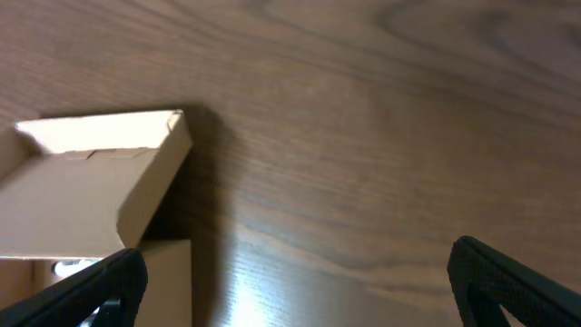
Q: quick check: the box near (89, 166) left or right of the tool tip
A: Relative to the gripper, the box near (89, 166) is on the left.
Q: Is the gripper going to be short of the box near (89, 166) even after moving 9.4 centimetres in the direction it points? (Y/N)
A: Y
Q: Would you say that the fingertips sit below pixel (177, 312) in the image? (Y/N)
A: N.
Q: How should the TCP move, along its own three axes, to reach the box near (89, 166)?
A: In the end effector's own frame, reaching the box near (89, 166) takes a move of 20.5 centimetres to the left, 5.7 centimetres down and 19.7 centimetres forward.
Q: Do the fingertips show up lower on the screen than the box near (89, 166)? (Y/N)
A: Y.
